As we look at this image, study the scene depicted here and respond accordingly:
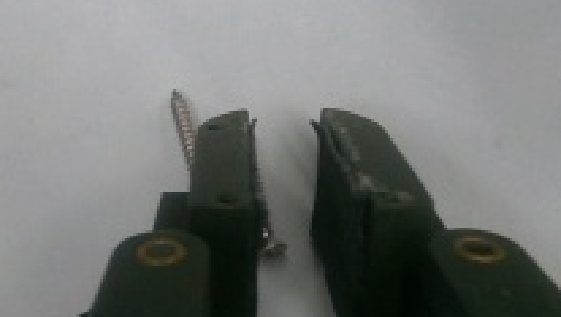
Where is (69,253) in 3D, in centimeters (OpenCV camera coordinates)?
(-4.1, 1.8, 11.1)

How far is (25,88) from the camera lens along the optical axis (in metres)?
0.118

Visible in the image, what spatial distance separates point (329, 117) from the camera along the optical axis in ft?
0.361

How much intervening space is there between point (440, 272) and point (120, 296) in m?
0.037

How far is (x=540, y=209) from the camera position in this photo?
0.111 metres

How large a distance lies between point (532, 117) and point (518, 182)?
0.042 feet

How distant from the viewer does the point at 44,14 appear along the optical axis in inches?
4.79

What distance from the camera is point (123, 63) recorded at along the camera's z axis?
119mm

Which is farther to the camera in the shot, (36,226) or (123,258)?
(36,226)

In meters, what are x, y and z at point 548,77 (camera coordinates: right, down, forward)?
(0.051, -0.015, 0.116)

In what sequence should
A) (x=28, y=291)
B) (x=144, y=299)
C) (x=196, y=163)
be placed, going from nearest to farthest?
(x=144, y=299) < (x=196, y=163) < (x=28, y=291)

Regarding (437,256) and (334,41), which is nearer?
(437,256)

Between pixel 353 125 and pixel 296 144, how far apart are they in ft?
0.066

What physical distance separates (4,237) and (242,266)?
2.36 inches

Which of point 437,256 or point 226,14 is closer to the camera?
point 437,256

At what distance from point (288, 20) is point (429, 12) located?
2.8 cm

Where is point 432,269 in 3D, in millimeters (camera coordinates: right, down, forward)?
(18, 13, 72)

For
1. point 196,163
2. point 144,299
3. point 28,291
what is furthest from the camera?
point 28,291

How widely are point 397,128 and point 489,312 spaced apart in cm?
5.7

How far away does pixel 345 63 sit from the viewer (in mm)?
118

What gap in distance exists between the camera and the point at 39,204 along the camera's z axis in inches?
4.46

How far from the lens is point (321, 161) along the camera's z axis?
0.095 m

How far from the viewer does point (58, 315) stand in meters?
0.109
